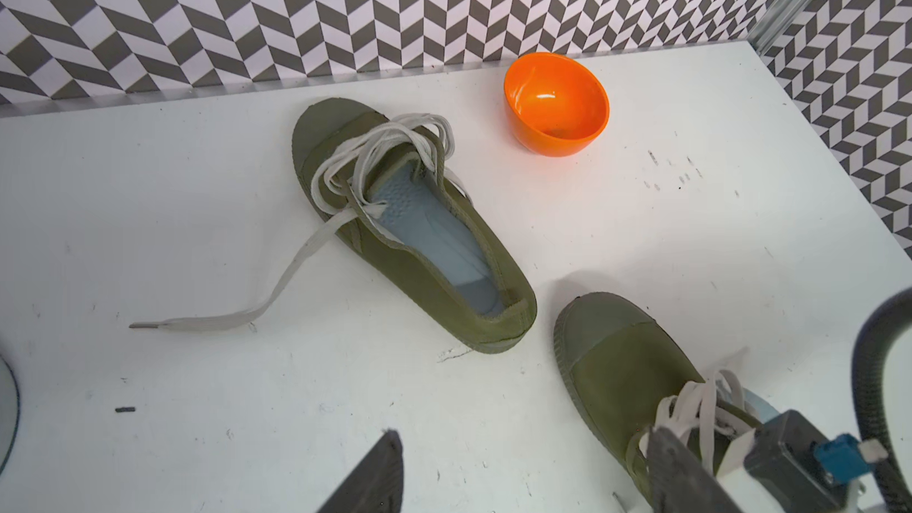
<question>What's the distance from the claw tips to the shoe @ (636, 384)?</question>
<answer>about 8.8 inches</answer>
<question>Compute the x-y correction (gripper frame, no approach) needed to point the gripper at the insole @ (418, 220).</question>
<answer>left by 2.3 inches and down by 1.8 inches</answer>
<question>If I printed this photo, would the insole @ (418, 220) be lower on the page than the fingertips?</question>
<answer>no</answer>
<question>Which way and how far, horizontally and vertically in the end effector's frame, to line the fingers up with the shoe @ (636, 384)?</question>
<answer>right by 4.2 inches and down by 5.6 inches</answer>
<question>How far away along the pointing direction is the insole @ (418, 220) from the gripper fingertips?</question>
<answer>about 7.7 inches</answer>
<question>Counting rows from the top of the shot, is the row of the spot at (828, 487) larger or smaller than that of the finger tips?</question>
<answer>larger</answer>
